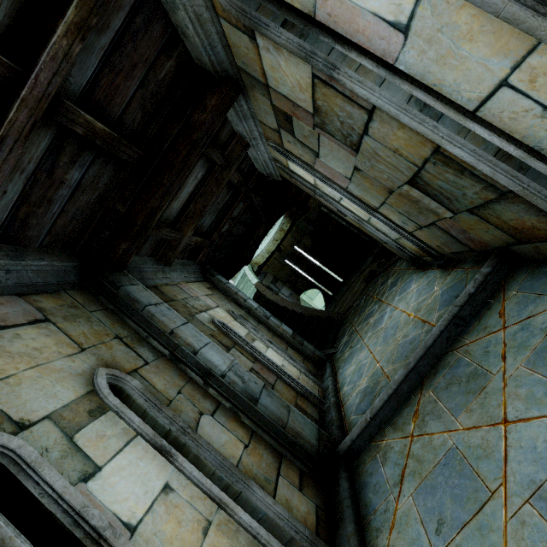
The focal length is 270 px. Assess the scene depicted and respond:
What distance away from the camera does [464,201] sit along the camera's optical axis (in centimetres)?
265

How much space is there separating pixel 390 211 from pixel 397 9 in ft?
9.64

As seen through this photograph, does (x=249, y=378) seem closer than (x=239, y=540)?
No

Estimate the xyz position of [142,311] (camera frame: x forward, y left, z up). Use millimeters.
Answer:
(3490, 1674, -485)

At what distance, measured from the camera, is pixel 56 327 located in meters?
2.56

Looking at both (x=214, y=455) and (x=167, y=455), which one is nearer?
(x=167, y=455)

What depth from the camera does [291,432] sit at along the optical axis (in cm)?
322

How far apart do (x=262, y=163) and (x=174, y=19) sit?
352 centimetres

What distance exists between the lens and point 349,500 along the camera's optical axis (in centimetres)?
263

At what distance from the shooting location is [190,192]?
16.6 feet

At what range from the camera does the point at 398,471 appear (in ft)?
8.15

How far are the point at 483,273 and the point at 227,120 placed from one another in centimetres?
438

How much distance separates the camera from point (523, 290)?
102 inches

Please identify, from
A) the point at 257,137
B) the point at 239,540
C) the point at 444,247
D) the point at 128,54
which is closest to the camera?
the point at 239,540

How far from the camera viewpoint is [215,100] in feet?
11.3

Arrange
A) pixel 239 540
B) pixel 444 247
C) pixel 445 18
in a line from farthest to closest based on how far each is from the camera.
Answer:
pixel 444 247, pixel 239 540, pixel 445 18

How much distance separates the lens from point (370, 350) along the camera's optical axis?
5.05 m

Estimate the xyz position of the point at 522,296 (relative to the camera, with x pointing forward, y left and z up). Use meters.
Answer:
(2.56, -2.33, -0.21)

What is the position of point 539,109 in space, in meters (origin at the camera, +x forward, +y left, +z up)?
(1.46, -1.42, 0.87)

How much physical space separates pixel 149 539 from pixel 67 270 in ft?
9.42

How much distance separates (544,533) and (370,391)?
105 inches

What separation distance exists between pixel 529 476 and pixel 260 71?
3.98m
